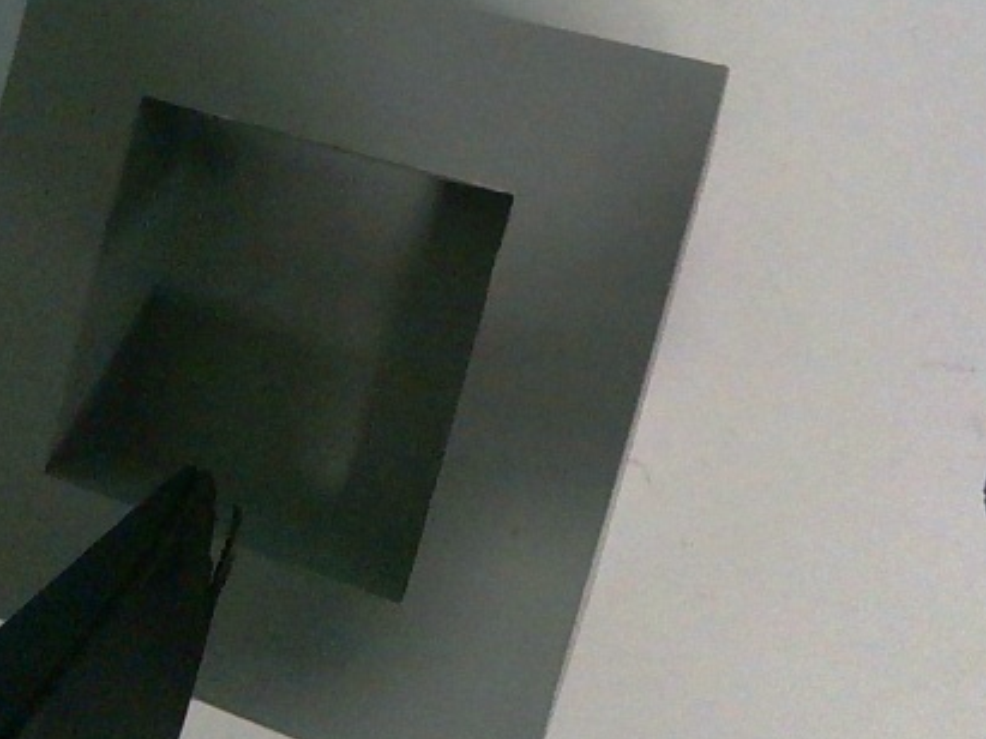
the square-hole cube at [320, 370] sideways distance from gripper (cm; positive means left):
3.1
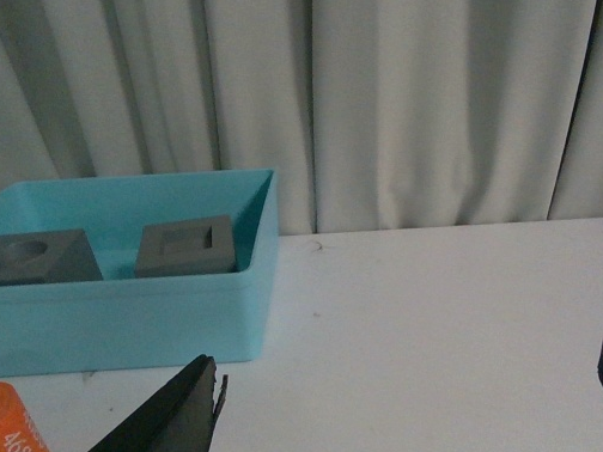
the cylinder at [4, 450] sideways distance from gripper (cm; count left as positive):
22.7
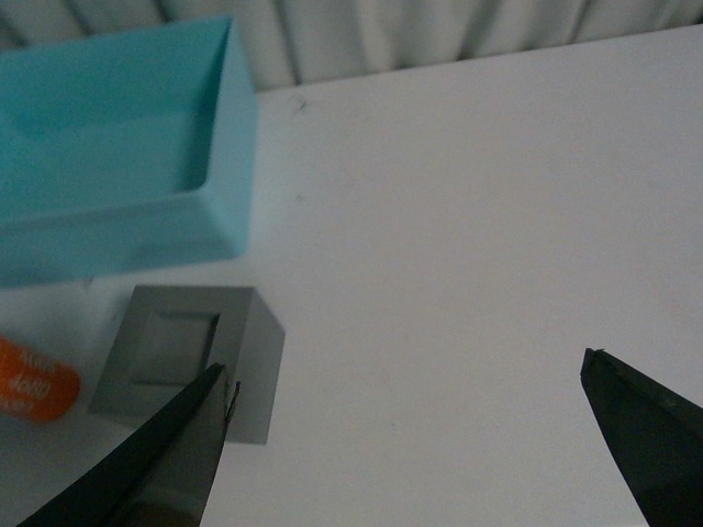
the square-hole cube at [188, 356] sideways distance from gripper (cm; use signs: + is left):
11.5
